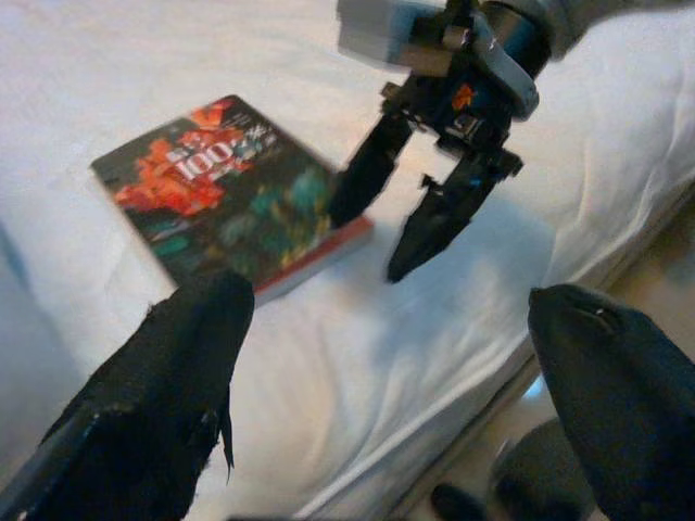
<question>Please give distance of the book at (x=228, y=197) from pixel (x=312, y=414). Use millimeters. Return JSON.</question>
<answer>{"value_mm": 173}</answer>
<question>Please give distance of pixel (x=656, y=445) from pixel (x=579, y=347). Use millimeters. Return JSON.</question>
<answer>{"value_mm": 21}</answer>
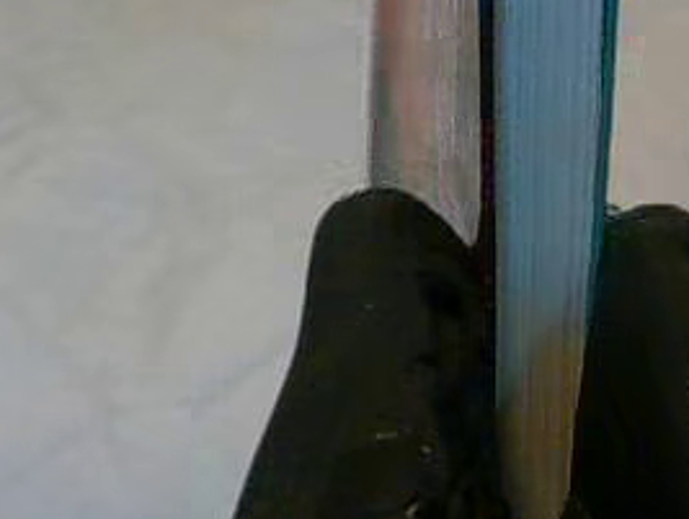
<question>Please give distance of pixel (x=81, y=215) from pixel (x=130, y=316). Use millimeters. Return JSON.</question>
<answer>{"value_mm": 78}</answer>
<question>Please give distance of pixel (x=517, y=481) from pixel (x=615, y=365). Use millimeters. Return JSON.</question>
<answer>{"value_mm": 12}</answer>
